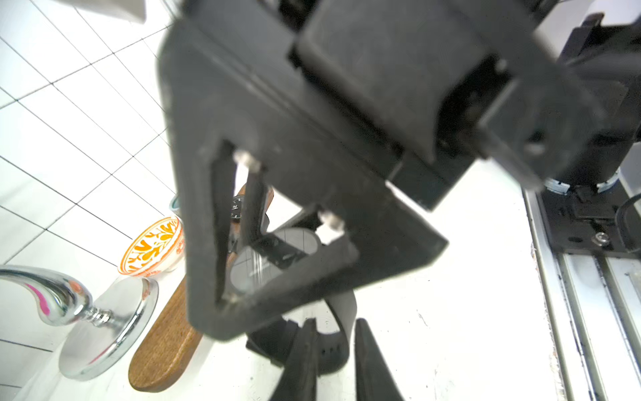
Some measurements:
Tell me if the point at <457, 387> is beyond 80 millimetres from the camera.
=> yes
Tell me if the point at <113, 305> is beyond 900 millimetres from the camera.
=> no
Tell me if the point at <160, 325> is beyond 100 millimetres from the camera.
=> yes
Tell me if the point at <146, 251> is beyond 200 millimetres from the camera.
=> yes
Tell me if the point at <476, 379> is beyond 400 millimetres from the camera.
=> no
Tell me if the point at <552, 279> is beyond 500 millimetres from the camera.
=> no
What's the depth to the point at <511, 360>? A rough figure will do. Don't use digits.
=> one hundred eighty-eight millimetres
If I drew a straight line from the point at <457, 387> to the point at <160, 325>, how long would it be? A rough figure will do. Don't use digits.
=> two hundred eighty millimetres
